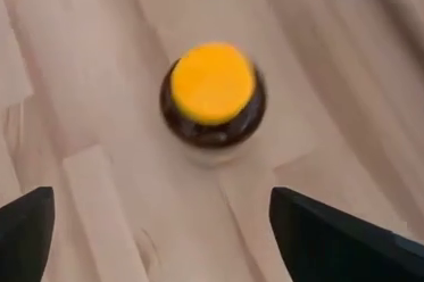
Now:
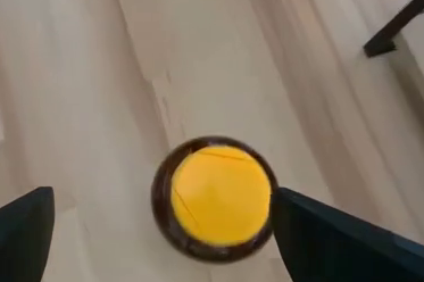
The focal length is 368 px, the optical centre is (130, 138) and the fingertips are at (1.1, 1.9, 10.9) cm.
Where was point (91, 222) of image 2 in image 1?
[113, 150]
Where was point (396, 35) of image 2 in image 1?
out of view
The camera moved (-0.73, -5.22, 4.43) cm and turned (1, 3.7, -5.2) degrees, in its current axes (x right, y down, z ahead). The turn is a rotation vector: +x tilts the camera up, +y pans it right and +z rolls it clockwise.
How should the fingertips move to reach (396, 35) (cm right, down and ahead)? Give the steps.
Match in image 1: out of view, so can't triangulate
Depth ≈ 27.2 cm
Right of the camera ≈ 19.9 cm
Down from the camera ≈ -7.7 cm
Offset = (right, down, depth) - fingertips = (19.9, -7.7, 27.2) - (1.1, 1.9, 10.9) = (18.8, -9.6, 16.3) cm
If I closed now, would that point be between the fingertips? no
